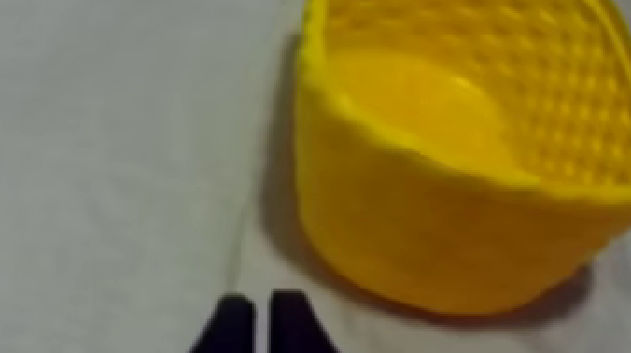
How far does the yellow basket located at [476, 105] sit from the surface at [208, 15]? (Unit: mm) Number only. 181
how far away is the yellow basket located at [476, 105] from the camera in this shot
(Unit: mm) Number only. 458
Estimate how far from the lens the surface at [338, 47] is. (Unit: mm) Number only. 445
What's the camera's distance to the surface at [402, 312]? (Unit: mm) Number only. 335
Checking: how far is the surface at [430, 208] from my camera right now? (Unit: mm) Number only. 272
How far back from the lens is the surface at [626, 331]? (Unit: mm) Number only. 359
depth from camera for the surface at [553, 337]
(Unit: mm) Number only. 347
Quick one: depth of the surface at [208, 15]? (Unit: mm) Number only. 451
